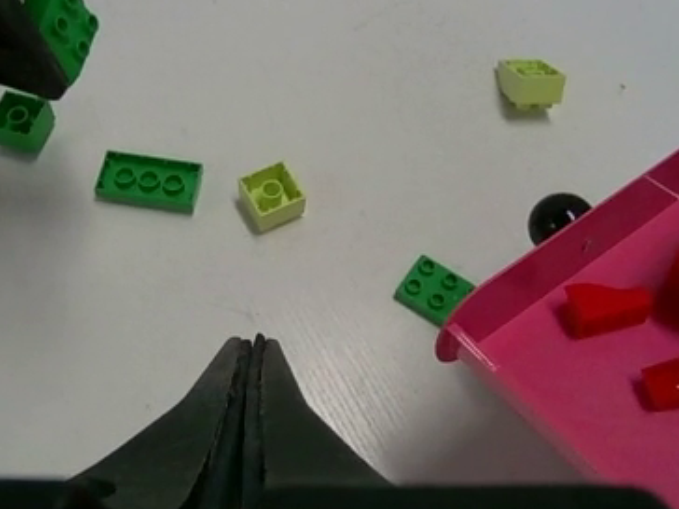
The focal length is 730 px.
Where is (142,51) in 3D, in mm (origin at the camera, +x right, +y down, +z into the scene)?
(-144, -148, 527)

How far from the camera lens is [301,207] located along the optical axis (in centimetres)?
45.9

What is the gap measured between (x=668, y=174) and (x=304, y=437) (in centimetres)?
30.5

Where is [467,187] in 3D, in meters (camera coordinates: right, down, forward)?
(0.084, -0.044, 0.494)

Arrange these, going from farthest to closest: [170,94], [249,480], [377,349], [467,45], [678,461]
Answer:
1. [467,45]
2. [170,94]
3. [377,349]
4. [678,461]
5. [249,480]

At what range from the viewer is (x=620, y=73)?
21.86 inches

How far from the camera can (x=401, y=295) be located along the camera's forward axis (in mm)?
444

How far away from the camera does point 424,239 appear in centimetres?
47.2

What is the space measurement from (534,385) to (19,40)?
26.8cm

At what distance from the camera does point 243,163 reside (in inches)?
19.19

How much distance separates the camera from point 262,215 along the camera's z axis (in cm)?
44.4

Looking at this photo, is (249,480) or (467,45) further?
(467,45)

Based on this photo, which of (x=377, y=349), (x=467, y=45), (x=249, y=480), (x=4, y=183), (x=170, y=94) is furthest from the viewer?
(x=467, y=45)

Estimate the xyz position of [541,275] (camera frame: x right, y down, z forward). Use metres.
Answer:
(0.088, 0.009, 0.326)

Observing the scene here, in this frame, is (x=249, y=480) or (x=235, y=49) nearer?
(x=249, y=480)

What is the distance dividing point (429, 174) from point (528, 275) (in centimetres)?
19.0

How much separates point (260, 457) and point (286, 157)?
418mm

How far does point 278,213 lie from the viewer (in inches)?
17.82

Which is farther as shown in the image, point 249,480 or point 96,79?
point 96,79

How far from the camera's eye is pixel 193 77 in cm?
51.9

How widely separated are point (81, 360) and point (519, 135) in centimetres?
32.7

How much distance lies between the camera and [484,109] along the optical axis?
1.731ft

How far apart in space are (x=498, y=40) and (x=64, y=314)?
370 millimetres
